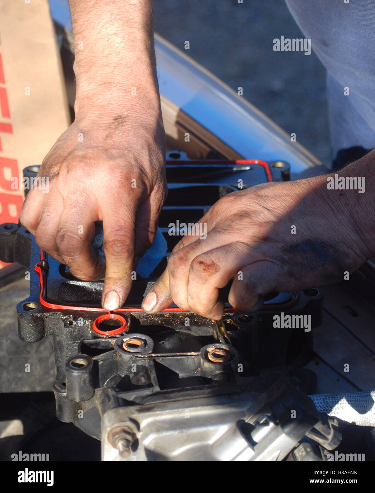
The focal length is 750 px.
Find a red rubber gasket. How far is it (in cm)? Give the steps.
Position in the image: (134, 309)
Endpoints: (40, 297), (292, 305)
Apparent span = √((292 - 40)² + (305 - 297)²) = 252 px
Real span ≈ 20.3 cm
Distance = focal length × real span / apparent span = 750 × 20.3 / 252 = 60.4 cm
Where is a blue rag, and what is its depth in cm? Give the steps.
Position in the image: (144, 260)
Endpoints: (93, 239), (161, 258)
Apparent span = √((161 - 93)² + (258 - 239)²) = 71 px
Real span ≈ 6.3 cm
Distance = focal length × real span / apparent span = 750 × 6.3 / 71 = 66.5 cm
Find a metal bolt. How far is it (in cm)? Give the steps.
Position in the image: (122, 439)
Endpoints: (117, 426), (128, 456)
Apparent span = √((128 - 117)² + (456 - 426)²) = 32 px
Real span ≈ 2.1 cm
Distance = focal length × real span / apparent span = 750 × 2.1 / 32 = 49.2 cm
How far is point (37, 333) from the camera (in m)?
0.59
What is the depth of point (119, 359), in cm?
55.3
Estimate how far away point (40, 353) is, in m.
0.72
